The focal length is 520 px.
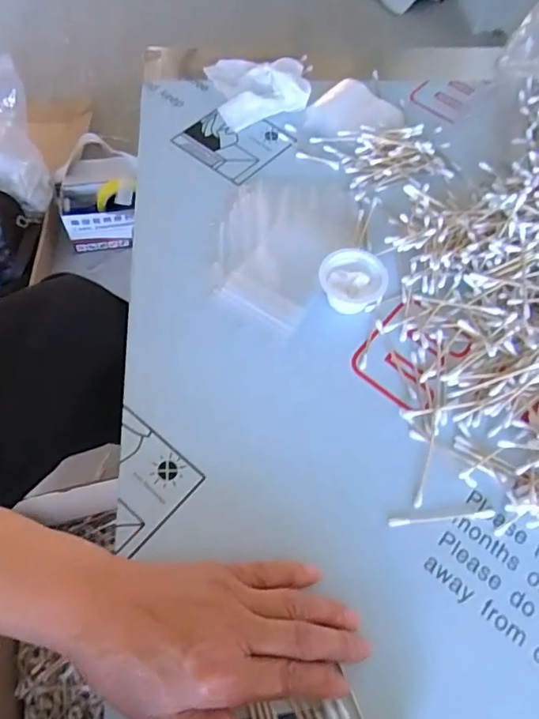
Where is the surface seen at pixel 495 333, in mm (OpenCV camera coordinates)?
(178, -21, 406)

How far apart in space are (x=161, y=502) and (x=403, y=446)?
0.578ft

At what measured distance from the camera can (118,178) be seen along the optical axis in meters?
0.942

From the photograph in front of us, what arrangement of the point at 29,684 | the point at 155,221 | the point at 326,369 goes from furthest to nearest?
the point at 29,684 → the point at 155,221 → the point at 326,369

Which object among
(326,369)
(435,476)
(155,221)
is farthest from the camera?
(155,221)

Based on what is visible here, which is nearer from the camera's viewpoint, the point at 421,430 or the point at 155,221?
the point at 421,430

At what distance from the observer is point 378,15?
1.480m

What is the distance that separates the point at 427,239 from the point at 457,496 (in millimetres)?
216

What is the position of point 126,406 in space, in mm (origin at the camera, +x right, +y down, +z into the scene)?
(-106, 35, 382)

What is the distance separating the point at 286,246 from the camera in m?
0.450

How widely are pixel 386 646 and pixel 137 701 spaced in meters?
0.154

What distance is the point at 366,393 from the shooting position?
399 millimetres

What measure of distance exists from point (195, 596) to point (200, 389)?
0.512 ft

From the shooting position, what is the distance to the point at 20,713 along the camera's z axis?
1.968ft

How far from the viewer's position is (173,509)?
35.0 centimetres

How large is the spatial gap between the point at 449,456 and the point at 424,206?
0.224 m

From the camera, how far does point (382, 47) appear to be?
157.8 cm

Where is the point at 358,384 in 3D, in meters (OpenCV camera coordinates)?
(0.069, 0.019, 0.402)

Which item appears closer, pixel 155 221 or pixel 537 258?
pixel 537 258

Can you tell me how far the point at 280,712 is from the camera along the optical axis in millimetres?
297

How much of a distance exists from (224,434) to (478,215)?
0.290 meters

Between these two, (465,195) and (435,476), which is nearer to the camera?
(435,476)

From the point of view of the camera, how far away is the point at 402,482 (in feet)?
1.191
